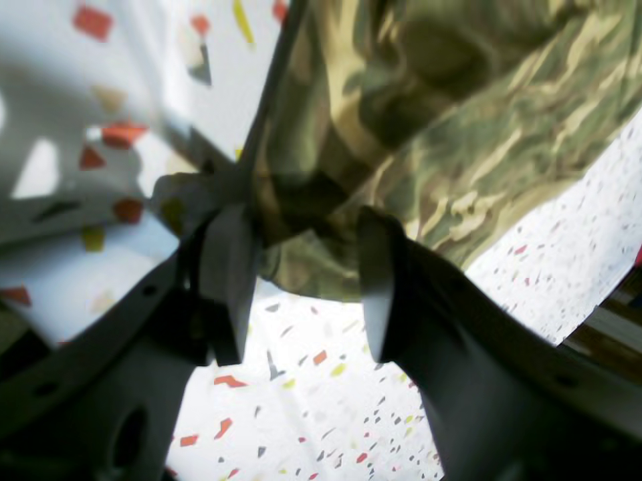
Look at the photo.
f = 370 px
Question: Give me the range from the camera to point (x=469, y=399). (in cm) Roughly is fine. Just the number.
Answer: 7

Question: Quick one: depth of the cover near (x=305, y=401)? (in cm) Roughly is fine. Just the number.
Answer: 23

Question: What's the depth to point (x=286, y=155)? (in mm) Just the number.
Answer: 138

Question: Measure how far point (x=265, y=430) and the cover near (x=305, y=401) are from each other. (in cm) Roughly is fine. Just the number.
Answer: 3

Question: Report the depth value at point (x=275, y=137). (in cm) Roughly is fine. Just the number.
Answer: 13

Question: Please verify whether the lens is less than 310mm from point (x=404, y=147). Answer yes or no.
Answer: Yes

